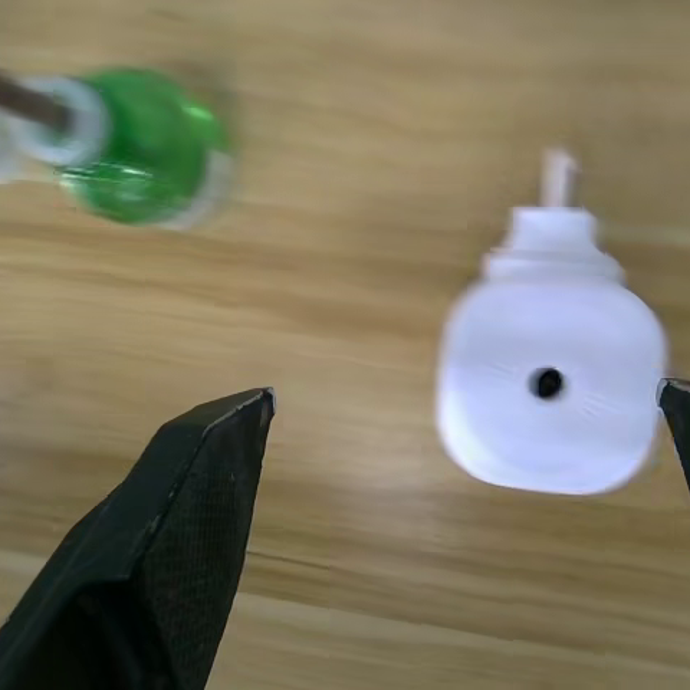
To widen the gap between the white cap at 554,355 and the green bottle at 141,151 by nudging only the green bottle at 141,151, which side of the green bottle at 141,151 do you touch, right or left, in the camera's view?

right

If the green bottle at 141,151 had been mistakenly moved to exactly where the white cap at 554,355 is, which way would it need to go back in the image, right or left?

left

